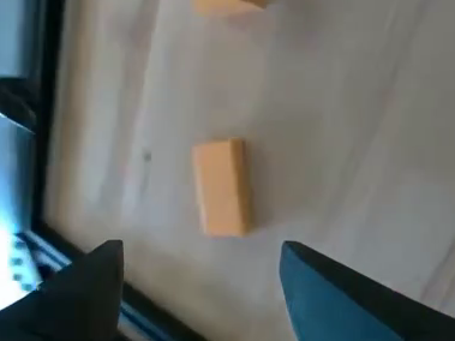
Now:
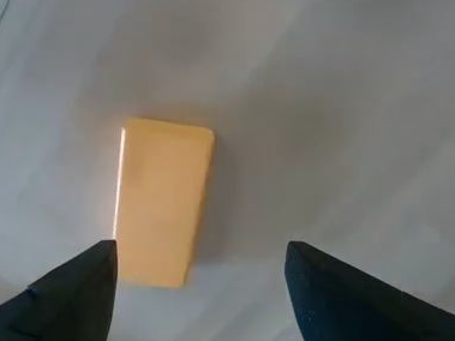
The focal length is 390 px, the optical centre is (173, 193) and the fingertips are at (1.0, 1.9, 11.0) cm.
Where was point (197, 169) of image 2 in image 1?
[227, 162]
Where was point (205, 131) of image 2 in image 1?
[227, 143]
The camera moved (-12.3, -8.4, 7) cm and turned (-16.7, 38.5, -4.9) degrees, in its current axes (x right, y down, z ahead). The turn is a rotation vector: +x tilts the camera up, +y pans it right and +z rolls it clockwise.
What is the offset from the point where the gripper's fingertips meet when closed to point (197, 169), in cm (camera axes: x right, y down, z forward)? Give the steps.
Same point in image 1: (227, 162)
Lens distortion: small
Corrected for the turn = (227, 162) rotated by (16.7, -38.5, 4.9) degrees = (-57, 14)
Disparity in x = -57 − 197 = -254 px
Pixels from centre = -57 − 173 = -230 px
Depth = (focal length × move right − pixels from centre × move ahead) ÷ disparity = (390 × (-12.3) − (-230) × 7) ÷ (-254) = (-4797 − (-1610)) ÷ (-254) = -3187 ÷ (-254) = 12.5 cm
Right of the camera = (x − centre x) × depth ÷ focal length = (197 − 173) × 12.5 ÷ 390 = 0.8 cm
Down from the camera = (y − centre y) × depth ÷ focal length = (169 − 193) × 12.5 ÷ 390 = -0.8 cm
Offset = (right, down, depth) − fingertips = (0.8, -0.8, 12.5) − (1.0, 1.9, 11.0) = (-0.2, -2.7, 1.5) cm
Is that point where the fingertips would close? no
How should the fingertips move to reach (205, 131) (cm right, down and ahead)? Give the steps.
Same point in image 1: (227, 143)
Lens distortion: small
Corrected for the turn = (227, 143) rotated by (16.7, -38.5, 4.9) degrees = (-57, -11)
Disparity in x = -57 − 205 = -262 px
Pixels from centre = -57 − 173 = -230 px
Depth = (focal length × move right − pixels from centre × move ahead) ÷ disparity = (390 × (-12.3) − (-230) × 7) ÷ (-262) = (-4797 − (-1610)) ÷ (-262) = -3187 ÷ (-262) = 12.2 cm
Right of the camera = (x − centre x) × depth ÷ focal length = (205 − 173) × 12.2 ÷ 390 = 1.0 cm
Down from the camera = (y − centre y) × depth ÷ focal length = (131 − 193) × 12.2 ÷ 390 = -1.9 cm
Offset = (right, down, depth) − fingertips = (1.0, -1.9, 12.2) − (1.0, 1.9, 11.0) = (0.0, -3.8, 1.2) cm
Is that point where the fingertips would close? no
